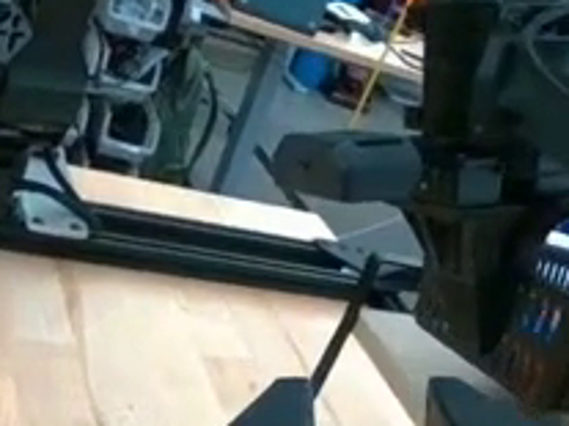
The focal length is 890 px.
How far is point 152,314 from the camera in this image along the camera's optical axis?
682 mm

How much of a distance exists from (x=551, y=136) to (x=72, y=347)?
38.9cm

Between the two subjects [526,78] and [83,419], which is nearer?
[526,78]

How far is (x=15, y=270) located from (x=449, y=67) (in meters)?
0.425

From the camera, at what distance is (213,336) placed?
0.685 meters

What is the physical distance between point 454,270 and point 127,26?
6.499 ft

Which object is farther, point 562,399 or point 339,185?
point 562,399

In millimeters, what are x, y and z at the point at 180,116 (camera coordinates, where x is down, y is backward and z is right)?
(-291, -2744, -320)

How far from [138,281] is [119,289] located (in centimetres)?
2.4

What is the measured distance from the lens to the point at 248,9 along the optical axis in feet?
7.454

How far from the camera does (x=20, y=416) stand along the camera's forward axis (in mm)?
524

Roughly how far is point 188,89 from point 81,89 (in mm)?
2209

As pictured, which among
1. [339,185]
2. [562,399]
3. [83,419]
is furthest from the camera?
[83,419]

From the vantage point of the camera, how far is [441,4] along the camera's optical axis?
0.349m

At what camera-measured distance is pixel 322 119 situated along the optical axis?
3.940m

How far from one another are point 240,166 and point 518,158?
2.531 metres

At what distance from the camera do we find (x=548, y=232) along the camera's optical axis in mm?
371

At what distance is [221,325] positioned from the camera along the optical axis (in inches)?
27.77

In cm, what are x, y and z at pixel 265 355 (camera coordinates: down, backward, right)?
(11.1, -68.7, -1.5)

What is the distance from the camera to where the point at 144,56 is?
2297 mm

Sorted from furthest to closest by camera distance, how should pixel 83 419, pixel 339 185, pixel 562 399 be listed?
1. pixel 83 419
2. pixel 562 399
3. pixel 339 185

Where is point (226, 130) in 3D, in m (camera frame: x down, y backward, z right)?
(-0.282, -3.116, -0.201)
